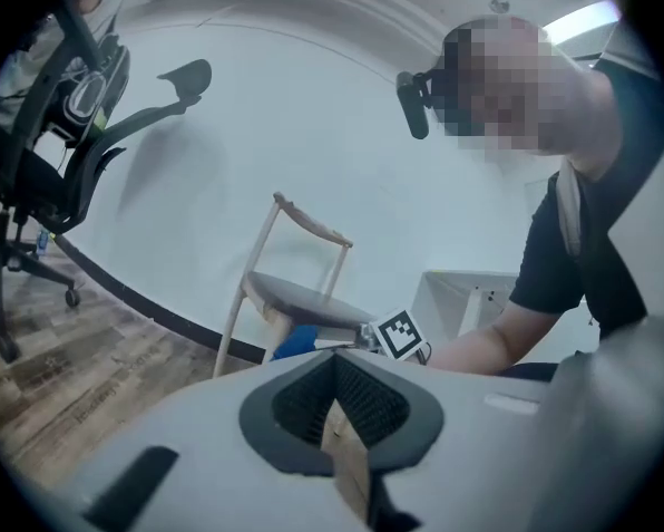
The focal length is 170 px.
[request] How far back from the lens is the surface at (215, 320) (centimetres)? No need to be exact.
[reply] 63
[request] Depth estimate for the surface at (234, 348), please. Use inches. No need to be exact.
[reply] 25
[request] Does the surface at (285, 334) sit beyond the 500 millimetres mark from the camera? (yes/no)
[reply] no
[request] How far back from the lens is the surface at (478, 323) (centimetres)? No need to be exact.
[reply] 68
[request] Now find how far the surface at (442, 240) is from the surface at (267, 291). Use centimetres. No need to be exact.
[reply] 120
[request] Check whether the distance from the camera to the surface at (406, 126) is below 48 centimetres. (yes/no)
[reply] no
